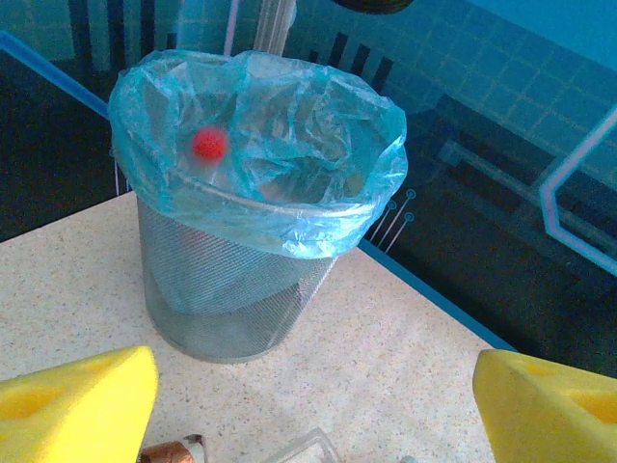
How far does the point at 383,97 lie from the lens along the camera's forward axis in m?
0.404

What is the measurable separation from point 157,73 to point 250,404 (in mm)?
373

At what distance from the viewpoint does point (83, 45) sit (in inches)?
16.96

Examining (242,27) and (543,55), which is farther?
(242,27)

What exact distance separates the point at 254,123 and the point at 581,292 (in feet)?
1.723

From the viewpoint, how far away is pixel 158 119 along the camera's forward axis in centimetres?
34.0

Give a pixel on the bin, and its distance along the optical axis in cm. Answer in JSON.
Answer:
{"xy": [241, 289], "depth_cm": 34.7}

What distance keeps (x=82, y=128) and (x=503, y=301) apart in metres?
0.689

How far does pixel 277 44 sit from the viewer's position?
644mm

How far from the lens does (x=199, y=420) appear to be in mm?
413

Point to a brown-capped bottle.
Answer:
(173, 451)

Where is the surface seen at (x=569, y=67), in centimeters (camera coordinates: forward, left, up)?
(44.5, -31.3, 19.7)

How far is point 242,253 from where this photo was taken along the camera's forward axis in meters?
0.303

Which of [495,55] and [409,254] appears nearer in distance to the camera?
[495,55]

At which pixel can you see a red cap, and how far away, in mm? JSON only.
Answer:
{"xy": [208, 145], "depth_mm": 405}

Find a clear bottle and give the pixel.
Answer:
[302, 449]

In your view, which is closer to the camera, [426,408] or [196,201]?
[196,201]

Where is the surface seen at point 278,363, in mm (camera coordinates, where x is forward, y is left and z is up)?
(490, 40, -173)

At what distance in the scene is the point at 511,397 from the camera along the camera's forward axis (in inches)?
3.02

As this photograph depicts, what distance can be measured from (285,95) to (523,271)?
45.5cm

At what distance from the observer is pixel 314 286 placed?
1.340 ft
